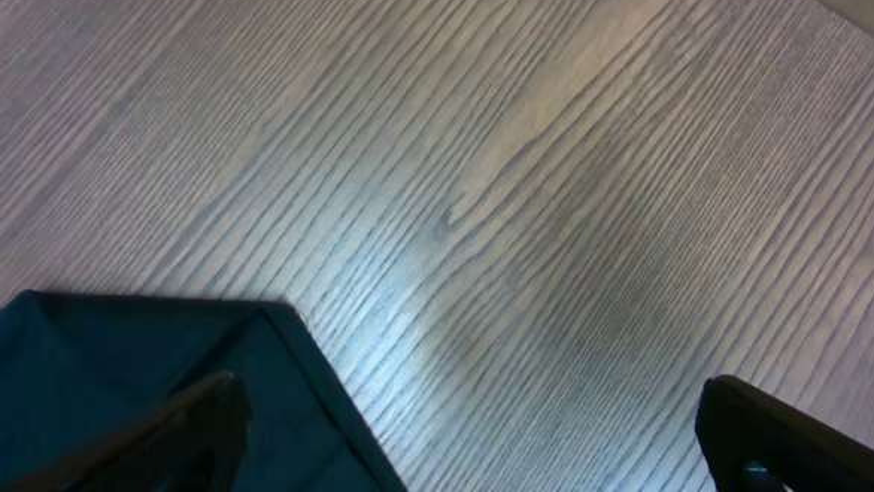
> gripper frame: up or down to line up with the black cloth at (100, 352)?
Go down.
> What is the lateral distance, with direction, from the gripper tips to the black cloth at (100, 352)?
It's 8.5 in to the left.
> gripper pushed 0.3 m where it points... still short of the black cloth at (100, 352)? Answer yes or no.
No
